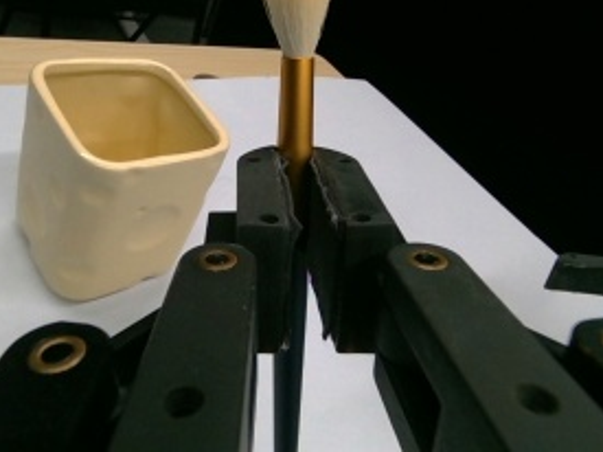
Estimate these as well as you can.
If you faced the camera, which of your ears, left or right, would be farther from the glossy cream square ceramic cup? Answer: Left
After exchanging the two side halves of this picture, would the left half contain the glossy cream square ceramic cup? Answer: No
